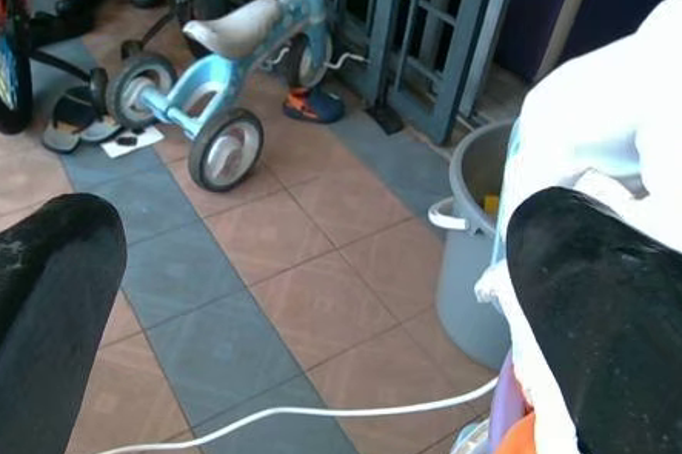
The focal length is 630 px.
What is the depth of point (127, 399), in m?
0.918
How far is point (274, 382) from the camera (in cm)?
94.5
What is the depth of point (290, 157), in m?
1.298
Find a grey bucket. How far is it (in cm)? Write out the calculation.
Position in the image: (473, 323)
Opposite edges: (468, 352), (472, 132)
Span in the image = sqrt((472 - 468)**2 + (352 - 132)**2) = 220 px
Actual span ~ 34.3 cm
Distance = focal length * actual span / span in the image = 630 * 34.3 / 220 = 98.2 cm
